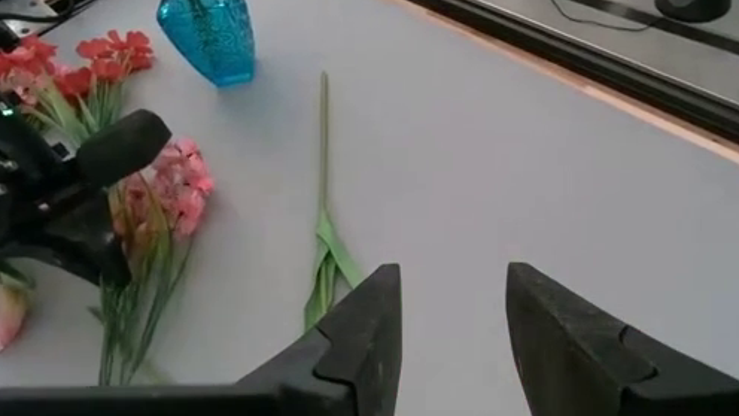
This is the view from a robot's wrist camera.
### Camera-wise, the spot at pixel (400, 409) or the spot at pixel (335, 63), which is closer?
The spot at pixel (400, 409).

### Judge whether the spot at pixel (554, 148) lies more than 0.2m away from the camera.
Yep.

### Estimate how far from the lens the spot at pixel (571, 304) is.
0.080m.

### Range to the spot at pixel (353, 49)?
0.521m.

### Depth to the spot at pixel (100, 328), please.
0.375m.

